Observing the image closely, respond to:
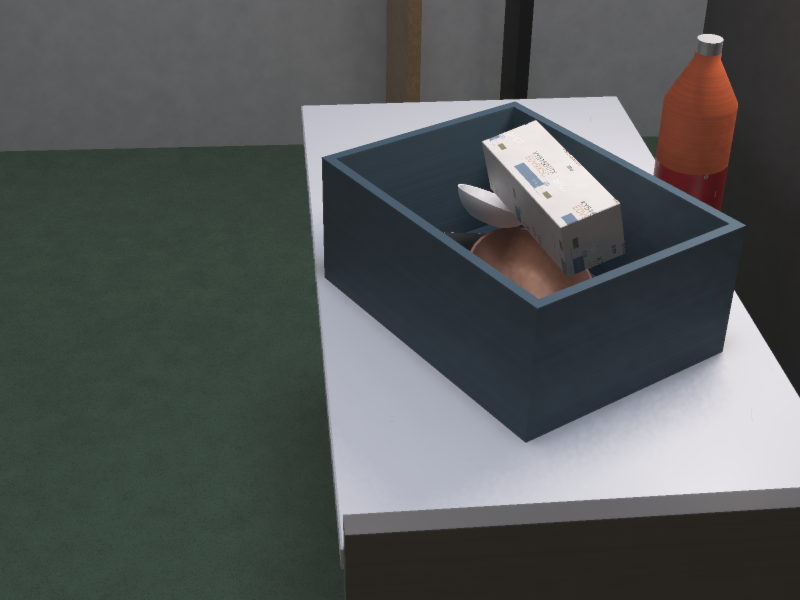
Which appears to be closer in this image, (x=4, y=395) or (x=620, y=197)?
(x=620, y=197)

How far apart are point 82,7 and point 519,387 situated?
2632 mm

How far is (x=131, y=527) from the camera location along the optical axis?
2418mm

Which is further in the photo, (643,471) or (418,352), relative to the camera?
(418,352)

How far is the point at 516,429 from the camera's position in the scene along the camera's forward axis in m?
1.339

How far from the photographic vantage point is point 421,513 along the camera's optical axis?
0.861 m

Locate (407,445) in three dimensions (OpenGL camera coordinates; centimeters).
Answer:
(0.8, -15.3, -132.6)

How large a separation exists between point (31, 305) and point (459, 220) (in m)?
1.697

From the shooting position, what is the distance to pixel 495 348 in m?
1.324

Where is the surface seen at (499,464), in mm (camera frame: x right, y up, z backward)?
(103, -170, -1302)

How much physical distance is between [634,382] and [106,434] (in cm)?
154.4

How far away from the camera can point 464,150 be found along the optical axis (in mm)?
1630

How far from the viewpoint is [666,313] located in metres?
1.374

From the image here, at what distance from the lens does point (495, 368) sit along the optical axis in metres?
1.336

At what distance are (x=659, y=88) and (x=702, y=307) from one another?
254.9 centimetres

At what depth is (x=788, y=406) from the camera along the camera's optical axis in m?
1.391

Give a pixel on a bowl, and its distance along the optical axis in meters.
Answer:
(486,209), 1.503 meters
